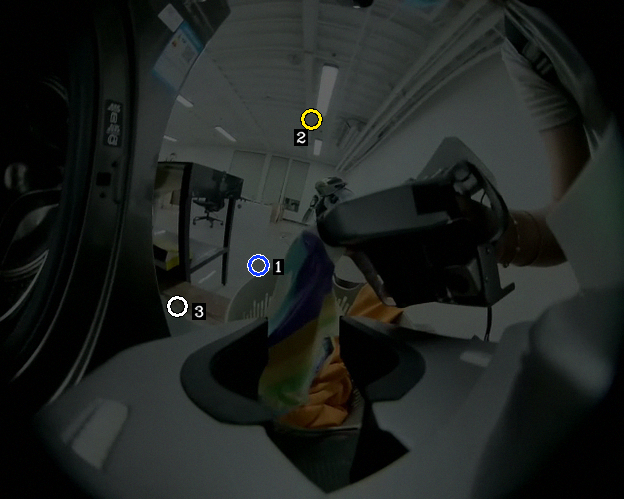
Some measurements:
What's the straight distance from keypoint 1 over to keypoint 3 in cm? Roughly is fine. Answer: 125cm
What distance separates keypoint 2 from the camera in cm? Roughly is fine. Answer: 268cm
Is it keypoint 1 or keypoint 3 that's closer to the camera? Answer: keypoint 3
